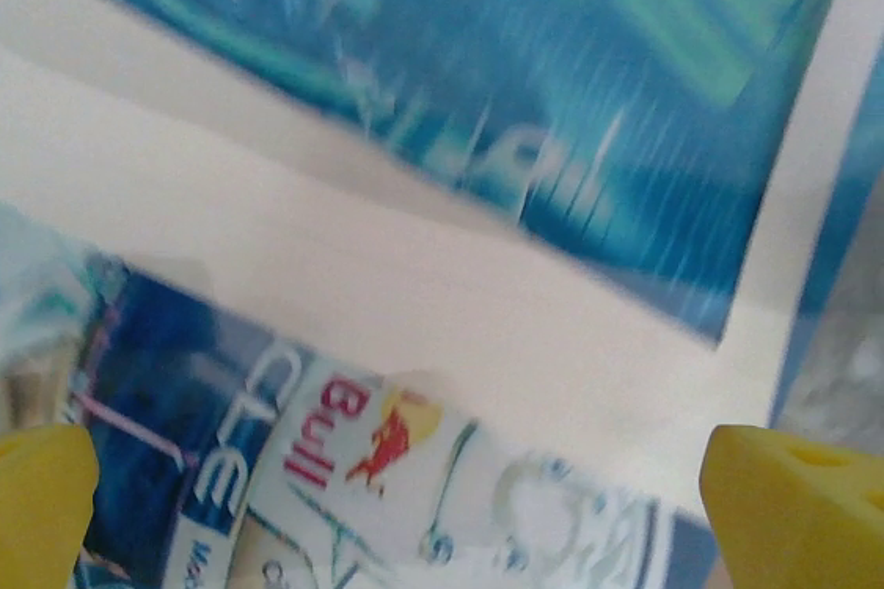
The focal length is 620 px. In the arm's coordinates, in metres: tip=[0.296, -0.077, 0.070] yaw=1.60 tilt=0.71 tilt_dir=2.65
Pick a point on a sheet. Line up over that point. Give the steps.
Sheet: at (599, 90)
Going straight down, the gripper lands at: (305, 414)
Gap right in the picture ≈ 0.088 m
Gap up in the picture ≈ 0.089 m
Picture right, in the arm's axes = (cos(yaw), sin(yaw)) = (cos(1.60), sin(1.60)) = (-0.029, 1.000)
Picture up, in the arm's axes = (-sin(yaw), cos(yaw)) = (-1.000, -0.029)
Move = gap right * picture right + gap up * picture up = 0.088 * (-0.029, 1.000) + 0.089 * (-1.000, -0.029) = (-0.092, 0.085) m
New position = tip + move = (0.296, -0.077) + (-0.092, 0.085) = (0.204, 0.008) m
Length of the move = sqrt((-0.092)^2 + 0.085^2) = 0.125 m
Already lined up (within 0.02 m)? 0.125 >= 0.02, so no
